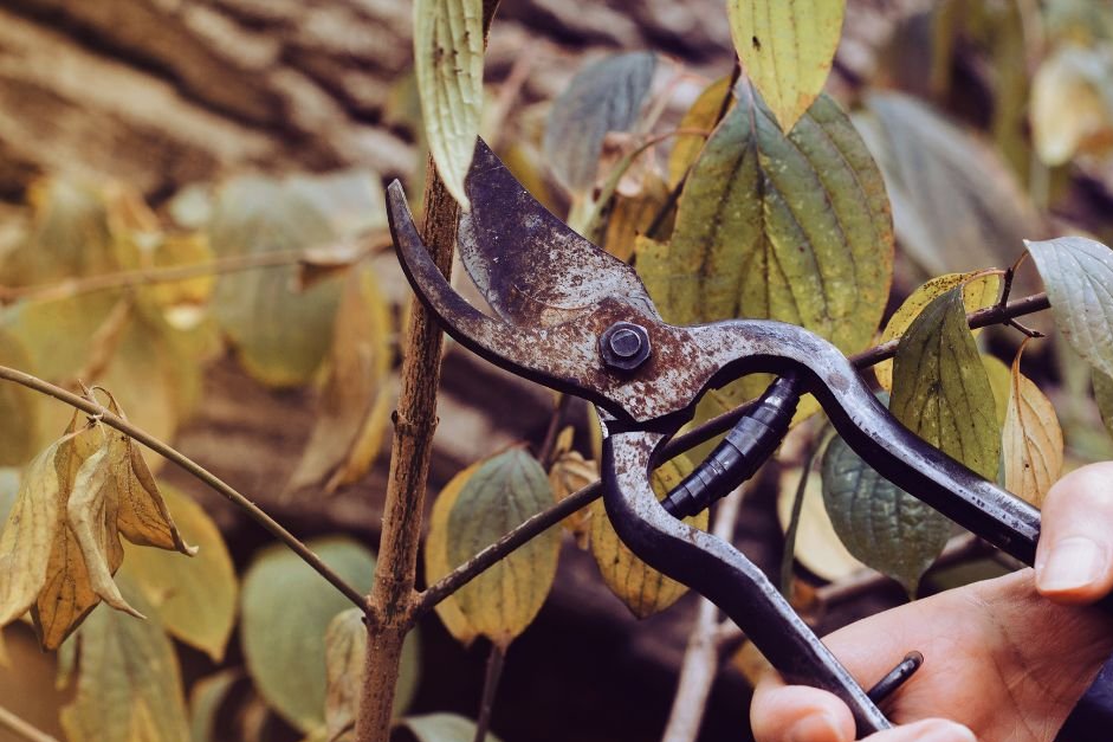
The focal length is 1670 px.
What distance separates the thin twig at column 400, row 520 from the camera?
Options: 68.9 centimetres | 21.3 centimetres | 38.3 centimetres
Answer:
38.3 centimetres
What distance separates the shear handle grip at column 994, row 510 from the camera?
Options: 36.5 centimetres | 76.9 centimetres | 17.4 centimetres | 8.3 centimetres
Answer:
36.5 centimetres
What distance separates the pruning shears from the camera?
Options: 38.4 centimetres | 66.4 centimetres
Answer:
38.4 centimetres
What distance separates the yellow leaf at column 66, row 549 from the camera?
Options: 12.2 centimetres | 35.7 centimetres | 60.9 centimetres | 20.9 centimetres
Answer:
35.7 centimetres
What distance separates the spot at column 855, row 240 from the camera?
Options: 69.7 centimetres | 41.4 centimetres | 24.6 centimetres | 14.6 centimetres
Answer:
41.4 centimetres
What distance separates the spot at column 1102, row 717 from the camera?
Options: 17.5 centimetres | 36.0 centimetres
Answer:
36.0 centimetres
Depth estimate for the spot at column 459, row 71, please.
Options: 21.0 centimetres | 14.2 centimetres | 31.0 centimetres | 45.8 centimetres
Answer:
31.0 centimetres
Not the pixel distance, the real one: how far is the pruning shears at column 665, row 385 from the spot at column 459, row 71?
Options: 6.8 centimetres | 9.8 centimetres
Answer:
9.8 centimetres
